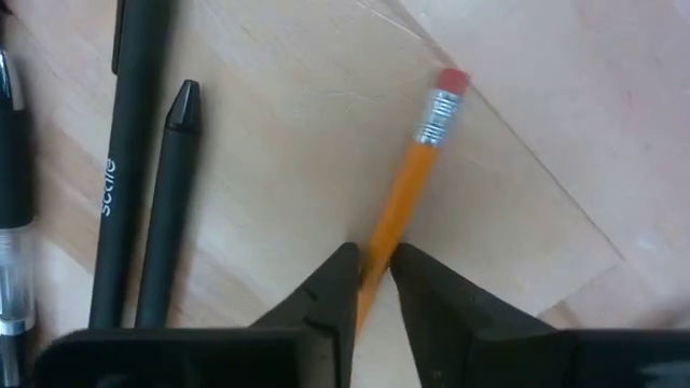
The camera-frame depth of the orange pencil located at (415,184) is 9.0 centimeters.
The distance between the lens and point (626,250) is 9.6 centimeters.
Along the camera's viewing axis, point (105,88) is 8.8 centimeters out.
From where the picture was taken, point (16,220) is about 10.1 centimeters away.
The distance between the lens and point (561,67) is 8.2 centimeters.
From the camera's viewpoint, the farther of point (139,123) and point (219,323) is point (219,323).
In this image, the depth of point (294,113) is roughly 8.7 centimeters.
